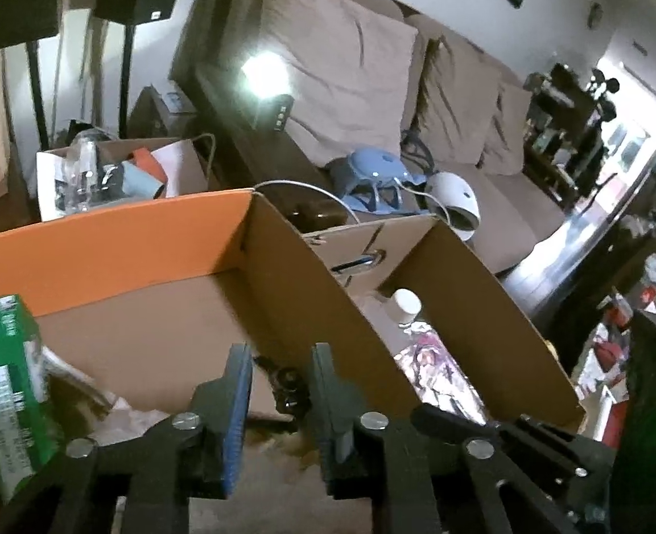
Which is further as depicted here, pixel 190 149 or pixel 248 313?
pixel 190 149

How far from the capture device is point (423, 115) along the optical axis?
1160mm

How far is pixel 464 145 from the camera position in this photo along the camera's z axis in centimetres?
132.4

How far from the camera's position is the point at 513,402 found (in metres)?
0.395

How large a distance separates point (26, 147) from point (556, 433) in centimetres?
113.7

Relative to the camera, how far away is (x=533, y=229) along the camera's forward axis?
1.367 meters

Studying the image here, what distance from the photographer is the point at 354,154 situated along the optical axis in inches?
32.04

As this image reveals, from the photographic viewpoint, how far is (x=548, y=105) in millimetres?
2036

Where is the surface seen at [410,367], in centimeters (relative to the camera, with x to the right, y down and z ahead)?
(10.0, 11.8, 40.1)

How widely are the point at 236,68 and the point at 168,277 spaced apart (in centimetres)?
68.4

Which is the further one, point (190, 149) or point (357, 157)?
point (357, 157)

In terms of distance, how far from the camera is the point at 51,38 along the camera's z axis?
534mm

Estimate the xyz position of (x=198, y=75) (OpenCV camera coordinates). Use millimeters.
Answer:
(-310, -482, 745)

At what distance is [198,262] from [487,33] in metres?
1.920

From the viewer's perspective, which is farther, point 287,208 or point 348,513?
point 287,208

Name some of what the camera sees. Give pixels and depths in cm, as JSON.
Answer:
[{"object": "orange-rimmed cardboard box", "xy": [113, 247], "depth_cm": 23.2}, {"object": "clip", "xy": [287, 389], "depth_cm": 26.9}, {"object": "green carton", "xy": [5, 389], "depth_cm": 12.0}]

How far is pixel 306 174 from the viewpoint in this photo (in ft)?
1.793

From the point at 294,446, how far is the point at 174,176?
58.8 centimetres
